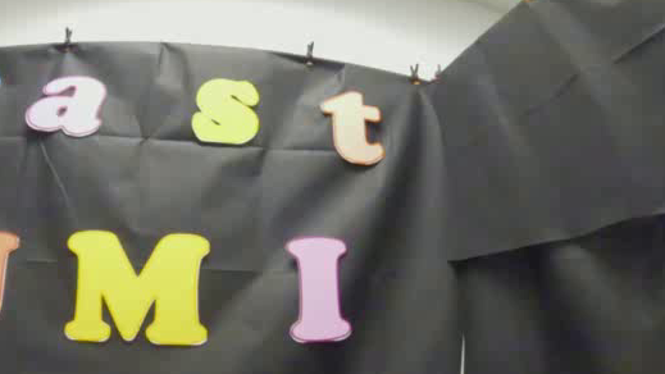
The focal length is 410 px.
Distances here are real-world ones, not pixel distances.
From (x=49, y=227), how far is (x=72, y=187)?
0.449ft

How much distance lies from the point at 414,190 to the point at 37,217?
3.518ft

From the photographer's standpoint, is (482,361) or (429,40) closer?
(482,361)

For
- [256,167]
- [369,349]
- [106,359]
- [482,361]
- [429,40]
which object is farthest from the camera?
[429,40]

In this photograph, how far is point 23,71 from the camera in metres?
1.018

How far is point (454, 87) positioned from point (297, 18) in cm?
68.5

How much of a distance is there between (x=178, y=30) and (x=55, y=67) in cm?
46.8

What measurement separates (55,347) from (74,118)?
0.734 meters

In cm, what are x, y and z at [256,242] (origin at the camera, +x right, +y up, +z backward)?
(-19.7, -16.6, -106.2)

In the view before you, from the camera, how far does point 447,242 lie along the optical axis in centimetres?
118.4

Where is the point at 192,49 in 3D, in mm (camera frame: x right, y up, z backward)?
(-430, 548, -1256)

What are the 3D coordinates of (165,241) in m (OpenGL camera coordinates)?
(-0.416, -0.149, -0.970)

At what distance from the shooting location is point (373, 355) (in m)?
1.033

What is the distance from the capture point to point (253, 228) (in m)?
1.077

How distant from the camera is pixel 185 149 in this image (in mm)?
1098

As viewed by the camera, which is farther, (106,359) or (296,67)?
(296,67)

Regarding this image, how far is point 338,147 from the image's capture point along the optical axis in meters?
1.254

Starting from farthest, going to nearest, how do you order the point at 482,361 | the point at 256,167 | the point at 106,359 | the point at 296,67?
the point at 296,67 > the point at 256,167 > the point at 482,361 > the point at 106,359

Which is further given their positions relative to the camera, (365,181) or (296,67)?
(296,67)

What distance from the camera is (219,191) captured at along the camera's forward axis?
1.084 m

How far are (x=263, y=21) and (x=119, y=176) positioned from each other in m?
0.912

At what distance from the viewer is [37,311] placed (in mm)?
764

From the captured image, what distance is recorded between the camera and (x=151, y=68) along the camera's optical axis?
1.177 metres
